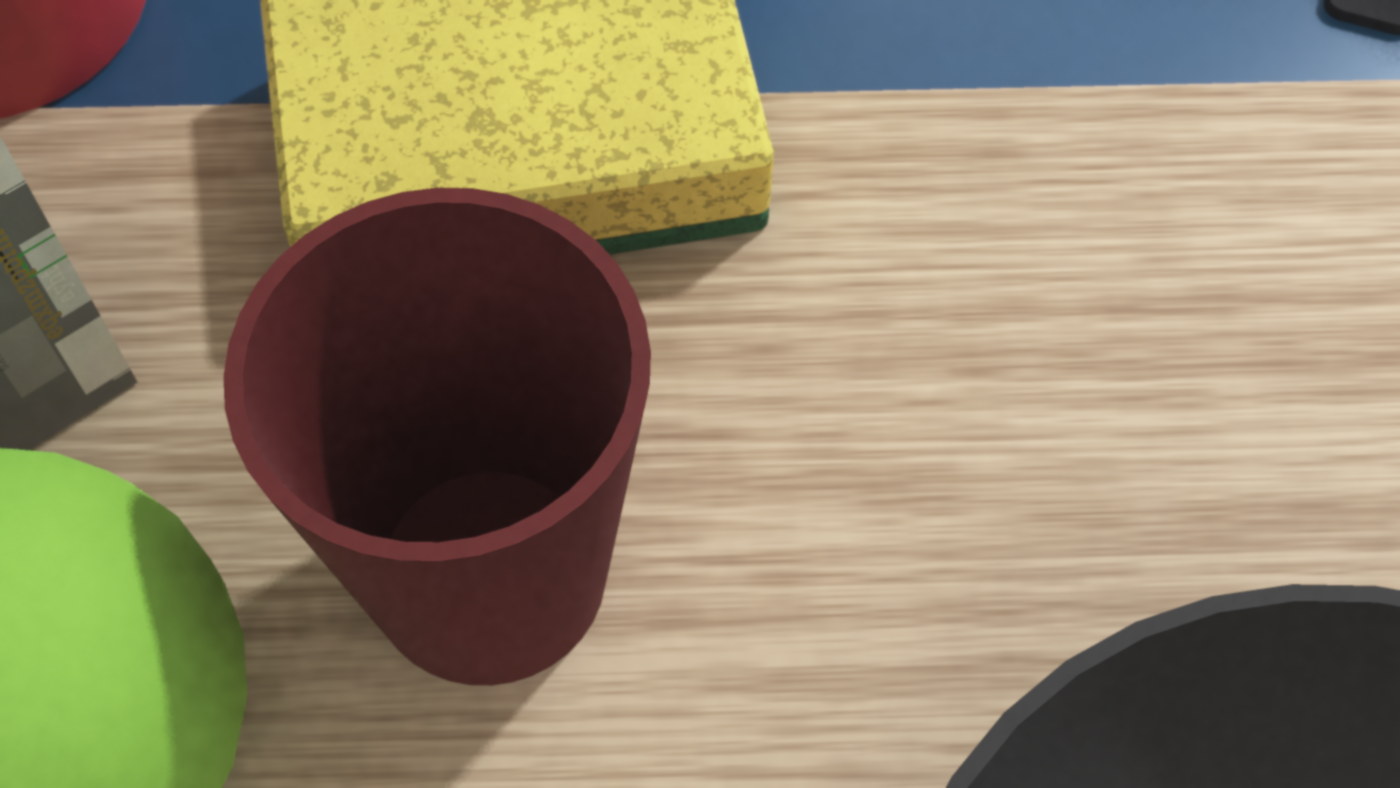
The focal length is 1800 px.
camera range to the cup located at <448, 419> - 35 cm
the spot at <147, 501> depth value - 31 cm
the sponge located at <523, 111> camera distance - 38 cm
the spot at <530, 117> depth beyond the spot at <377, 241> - 8 cm
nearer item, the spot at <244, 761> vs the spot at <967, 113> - The spot at <244, 761>
